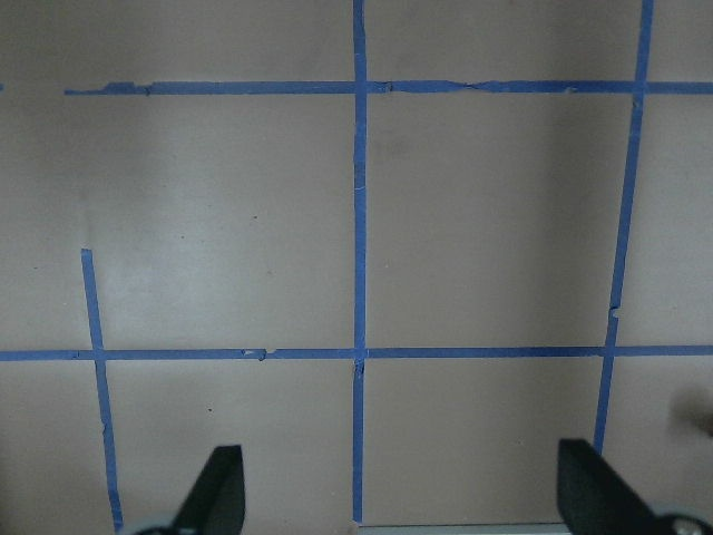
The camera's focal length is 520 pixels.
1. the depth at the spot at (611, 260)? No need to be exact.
19 inches.
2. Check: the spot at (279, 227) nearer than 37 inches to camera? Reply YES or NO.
YES.
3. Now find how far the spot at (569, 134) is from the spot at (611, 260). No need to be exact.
5 inches.
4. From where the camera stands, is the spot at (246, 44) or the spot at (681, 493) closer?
The spot at (246, 44).
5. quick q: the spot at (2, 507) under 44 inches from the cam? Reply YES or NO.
YES.
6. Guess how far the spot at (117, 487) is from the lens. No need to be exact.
21 inches.
